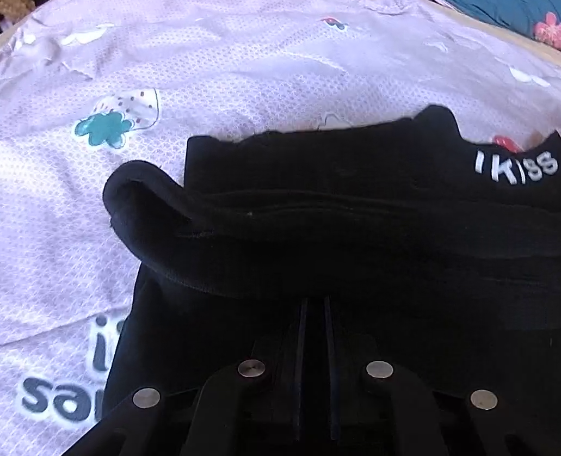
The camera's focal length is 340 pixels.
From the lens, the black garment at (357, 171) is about 17.9 centimetres away.
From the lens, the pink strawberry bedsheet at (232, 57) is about 26.4 centimetres away.
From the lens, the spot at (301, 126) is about 21.3 centimetres away.
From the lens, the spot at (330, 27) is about 31.1 centimetres away.
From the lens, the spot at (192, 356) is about 10.8 centimetres away.
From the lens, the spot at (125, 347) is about 11.3 centimetres away.
